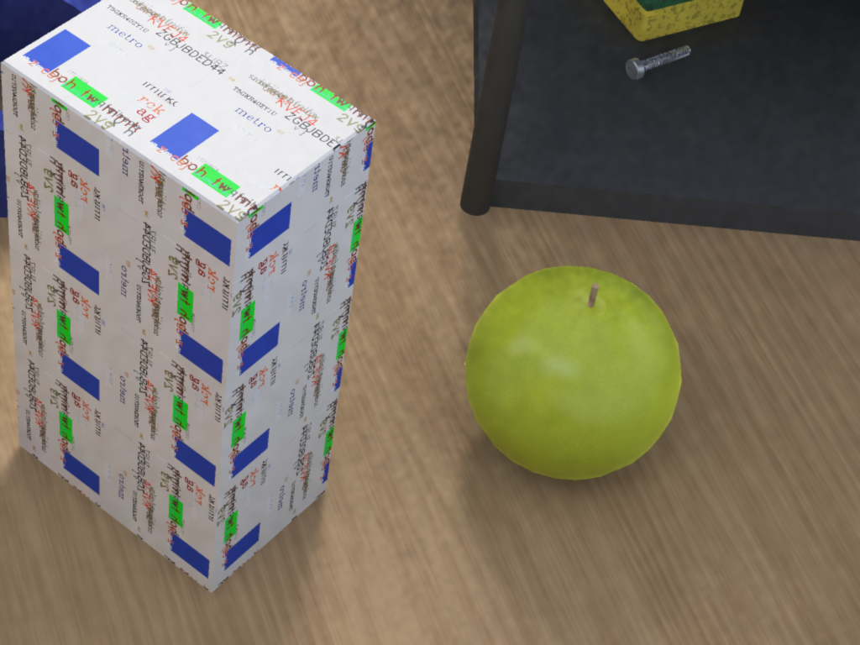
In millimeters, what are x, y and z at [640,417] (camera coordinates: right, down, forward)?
(75, 34, 717)

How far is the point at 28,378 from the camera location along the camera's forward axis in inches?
27.73

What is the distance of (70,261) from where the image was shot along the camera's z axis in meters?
0.641

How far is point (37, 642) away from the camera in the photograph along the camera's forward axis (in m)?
0.684

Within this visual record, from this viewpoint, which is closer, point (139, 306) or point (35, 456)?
point (139, 306)

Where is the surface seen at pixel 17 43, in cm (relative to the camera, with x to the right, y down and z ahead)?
(-17.7, -12.0, 86.0)

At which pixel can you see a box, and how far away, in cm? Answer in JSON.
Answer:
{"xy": [180, 273], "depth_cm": 60.3}

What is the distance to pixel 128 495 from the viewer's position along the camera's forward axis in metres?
0.704

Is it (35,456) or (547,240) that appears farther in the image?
(547,240)

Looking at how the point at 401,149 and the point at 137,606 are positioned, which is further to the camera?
the point at 401,149

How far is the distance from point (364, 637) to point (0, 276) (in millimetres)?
216

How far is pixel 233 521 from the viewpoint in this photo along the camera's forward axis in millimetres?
686

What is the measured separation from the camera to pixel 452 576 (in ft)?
2.372

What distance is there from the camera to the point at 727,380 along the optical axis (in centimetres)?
80.3

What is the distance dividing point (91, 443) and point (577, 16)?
13.48 inches

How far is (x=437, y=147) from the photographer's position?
0.875 meters

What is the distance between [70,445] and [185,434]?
7.4 cm

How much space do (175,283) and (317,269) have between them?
0.156 ft
